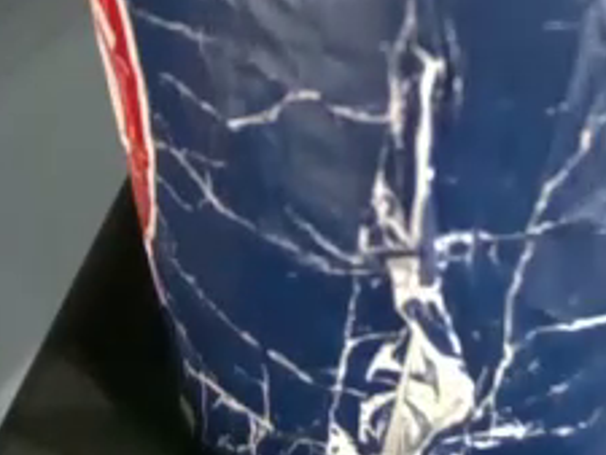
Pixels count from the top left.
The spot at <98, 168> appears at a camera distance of 20.7 inches.
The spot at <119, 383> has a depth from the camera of 3.2 inches.
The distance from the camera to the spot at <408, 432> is 2.6 inches.
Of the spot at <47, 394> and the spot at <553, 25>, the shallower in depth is the spot at <553, 25>.
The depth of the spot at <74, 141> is 21.2 inches.
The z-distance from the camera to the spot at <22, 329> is 16.8 inches.
